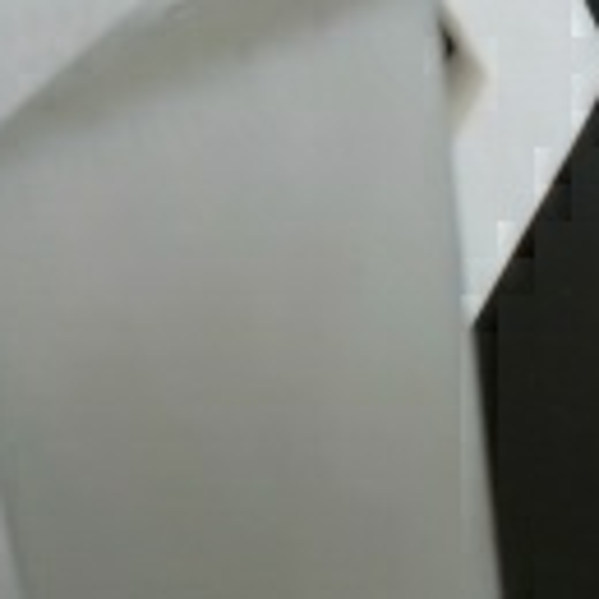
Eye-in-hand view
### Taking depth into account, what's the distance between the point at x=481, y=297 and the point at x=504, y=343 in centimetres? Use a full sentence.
The distance from the point at x=481, y=297 to the point at x=504, y=343 is 3.7 cm.

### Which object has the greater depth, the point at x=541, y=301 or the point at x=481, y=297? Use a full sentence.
Between the point at x=541, y=301 and the point at x=481, y=297, the more distant from the lens is the point at x=541, y=301.

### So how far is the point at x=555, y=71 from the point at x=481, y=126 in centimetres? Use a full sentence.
The direct distance between the point at x=555, y=71 and the point at x=481, y=126 works out to 1.7 cm.

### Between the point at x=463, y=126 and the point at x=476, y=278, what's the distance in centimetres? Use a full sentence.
The real-world distance between the point at x=463, y=126 and the point at x=476, y=278 is approximately 1.9 cm.

